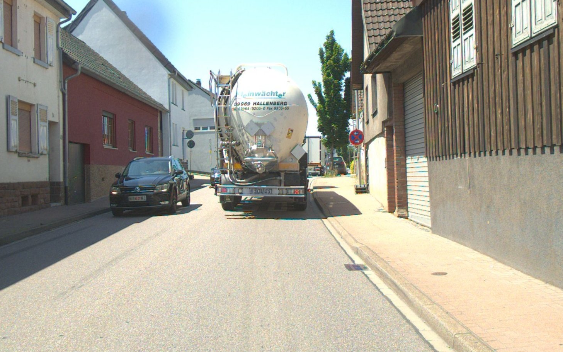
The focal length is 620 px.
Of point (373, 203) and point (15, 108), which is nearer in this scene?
point (15, 108)

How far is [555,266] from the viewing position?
21.7 feet

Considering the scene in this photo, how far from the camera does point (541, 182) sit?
6.84 metres

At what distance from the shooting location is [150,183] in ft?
58.3

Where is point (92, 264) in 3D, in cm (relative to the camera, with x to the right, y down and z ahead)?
(-279, 124, 916)

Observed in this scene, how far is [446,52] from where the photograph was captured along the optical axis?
10.1 m

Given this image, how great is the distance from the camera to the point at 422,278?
7.42 meters

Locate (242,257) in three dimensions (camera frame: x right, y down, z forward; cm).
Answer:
(-61, 120, 961)

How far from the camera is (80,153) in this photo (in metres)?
23.2

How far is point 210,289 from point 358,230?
20.0 ft

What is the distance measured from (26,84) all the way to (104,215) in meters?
4.27

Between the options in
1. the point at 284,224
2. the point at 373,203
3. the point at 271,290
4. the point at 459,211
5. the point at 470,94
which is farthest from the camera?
the point at 373,203

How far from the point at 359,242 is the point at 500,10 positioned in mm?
4620

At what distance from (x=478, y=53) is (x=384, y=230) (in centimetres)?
480

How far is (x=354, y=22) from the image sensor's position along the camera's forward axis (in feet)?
74.2

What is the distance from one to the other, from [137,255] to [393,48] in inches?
255

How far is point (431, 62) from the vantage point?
11.1m

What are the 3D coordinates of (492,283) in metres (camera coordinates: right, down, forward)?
(2.26, 1.10, 6.83)

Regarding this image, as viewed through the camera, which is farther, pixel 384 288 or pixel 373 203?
pixel 373 203

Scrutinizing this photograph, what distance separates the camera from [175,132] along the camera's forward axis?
43651 mm

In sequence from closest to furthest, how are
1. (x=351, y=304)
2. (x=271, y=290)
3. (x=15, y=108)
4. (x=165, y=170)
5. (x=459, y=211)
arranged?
(x=351, y=304) → (x=271, y=290) → (x=459, y=211) → (x=15, y=108) → (x=165, y=170)

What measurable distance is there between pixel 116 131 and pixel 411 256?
21.4 meters

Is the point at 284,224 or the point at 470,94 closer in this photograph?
the point at 470,94
